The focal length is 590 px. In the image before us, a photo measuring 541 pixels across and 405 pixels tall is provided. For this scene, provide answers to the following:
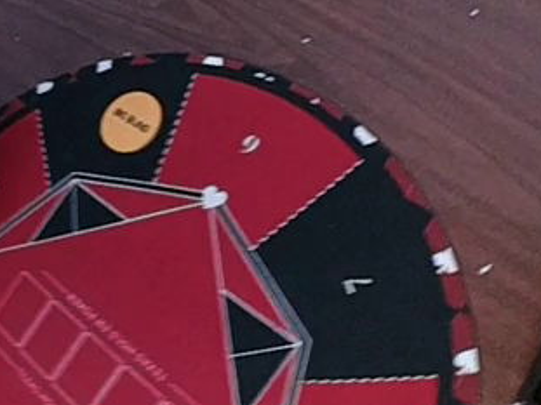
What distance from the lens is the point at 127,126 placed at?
0.418 meters

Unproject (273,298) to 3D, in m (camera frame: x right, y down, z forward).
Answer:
(0.002, 0.057, 0.353)

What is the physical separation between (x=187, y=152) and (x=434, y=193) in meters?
0.167

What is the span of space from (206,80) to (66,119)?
117 mm

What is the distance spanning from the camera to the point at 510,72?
36.3 cm

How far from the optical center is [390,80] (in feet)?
1.258

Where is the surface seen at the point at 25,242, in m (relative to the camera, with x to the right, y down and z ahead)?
(-0.181, 0.031, 0.412)

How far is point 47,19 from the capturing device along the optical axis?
488mm

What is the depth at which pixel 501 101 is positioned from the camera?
358 millimetres

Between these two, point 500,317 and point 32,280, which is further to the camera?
point 32,280

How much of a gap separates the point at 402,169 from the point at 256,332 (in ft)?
0.436

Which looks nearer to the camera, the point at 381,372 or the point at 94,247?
the point at 381,372

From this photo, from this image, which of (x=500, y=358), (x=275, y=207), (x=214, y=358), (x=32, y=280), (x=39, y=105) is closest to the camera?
(x=500, y=358)

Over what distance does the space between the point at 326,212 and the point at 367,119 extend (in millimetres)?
69

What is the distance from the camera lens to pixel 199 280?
0.368m

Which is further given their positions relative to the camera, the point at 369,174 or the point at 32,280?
the point at 32,280

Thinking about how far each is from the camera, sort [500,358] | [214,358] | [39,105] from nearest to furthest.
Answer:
1. [500,358]
2. [214,358]
3. [39,105]

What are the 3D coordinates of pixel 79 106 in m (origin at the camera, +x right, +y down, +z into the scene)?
(-0.149, -0.075, 0.440)

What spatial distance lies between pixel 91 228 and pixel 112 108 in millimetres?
93

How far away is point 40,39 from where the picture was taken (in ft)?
1.584

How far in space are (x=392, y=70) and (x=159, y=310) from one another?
0.219 meters

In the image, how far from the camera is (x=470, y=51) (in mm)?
375

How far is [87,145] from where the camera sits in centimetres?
42.6
